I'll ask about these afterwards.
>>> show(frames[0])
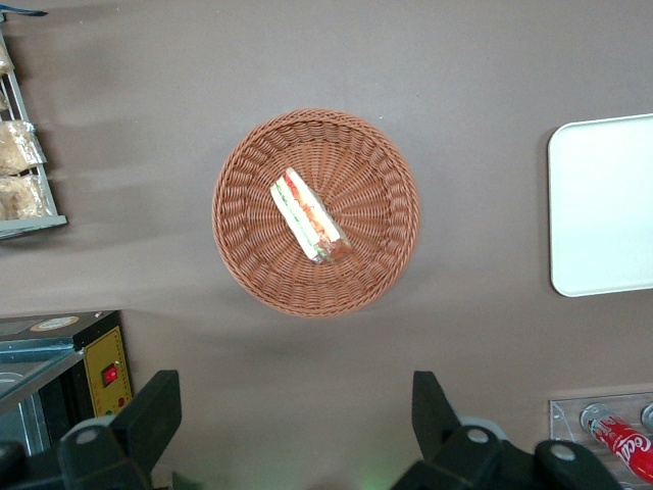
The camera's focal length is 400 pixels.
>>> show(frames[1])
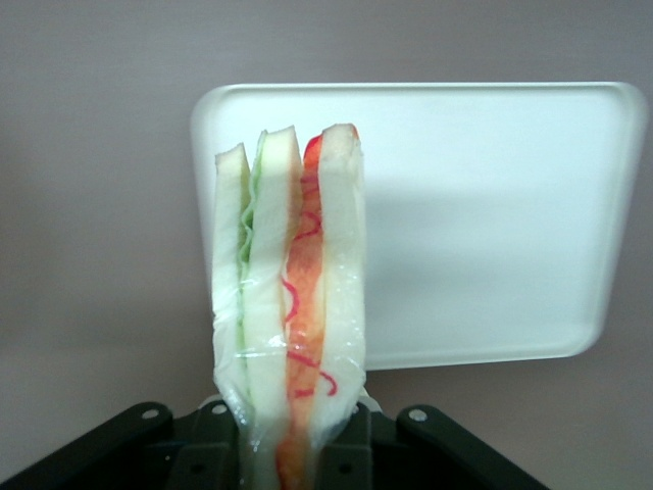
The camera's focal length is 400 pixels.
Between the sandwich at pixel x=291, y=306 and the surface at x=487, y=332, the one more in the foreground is the sandwich at pixel x=291, y=306.
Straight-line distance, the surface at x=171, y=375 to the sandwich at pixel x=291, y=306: 33 centimetres.
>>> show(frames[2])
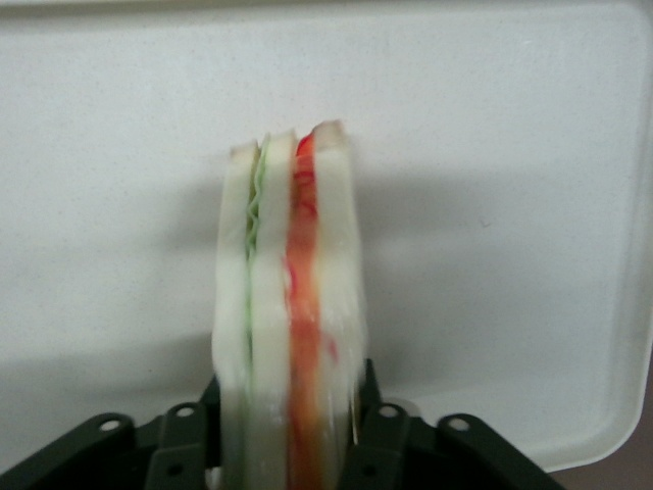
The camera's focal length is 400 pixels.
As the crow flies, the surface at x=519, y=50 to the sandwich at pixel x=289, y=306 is 16 centimetres.
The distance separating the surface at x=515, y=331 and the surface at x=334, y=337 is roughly 14 centimetres.
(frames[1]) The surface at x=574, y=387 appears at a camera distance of 43 centimetres.
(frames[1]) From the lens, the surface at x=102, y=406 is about 39 centimetres away.
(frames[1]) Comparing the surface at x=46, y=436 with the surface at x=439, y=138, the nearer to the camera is the surface at x=439, y=138.
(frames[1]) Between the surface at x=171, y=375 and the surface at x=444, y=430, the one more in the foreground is the surface at x=444, y=430.
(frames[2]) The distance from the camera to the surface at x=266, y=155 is 16 centimetres.
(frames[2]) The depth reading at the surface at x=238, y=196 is 15 centimetres.
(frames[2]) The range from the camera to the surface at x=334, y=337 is 12 centimetres.
